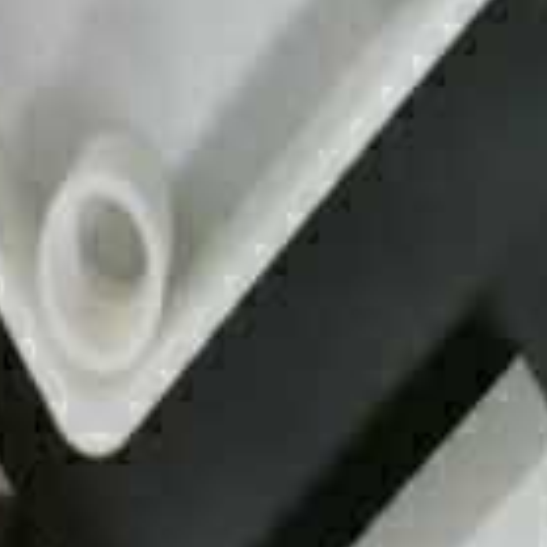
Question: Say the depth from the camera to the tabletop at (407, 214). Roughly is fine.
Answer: The depth is 20 cm.

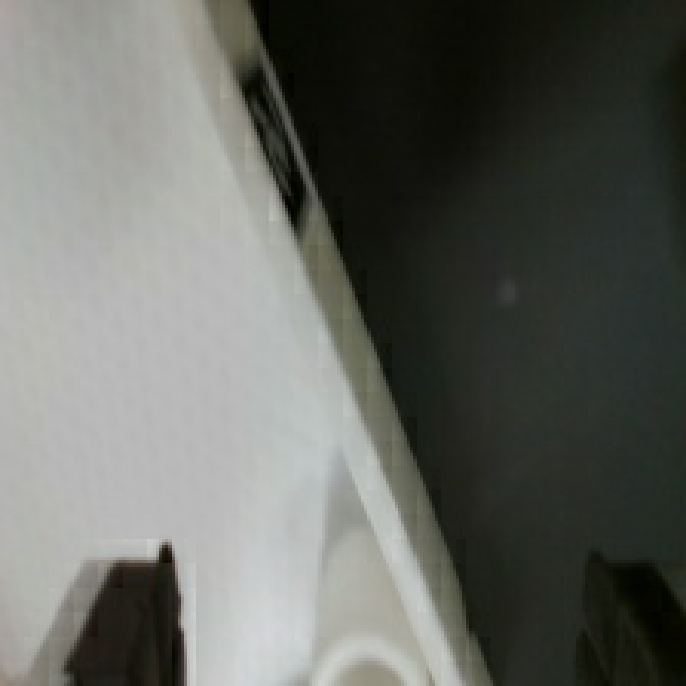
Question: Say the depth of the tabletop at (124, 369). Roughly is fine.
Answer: The depth is 14 cm.

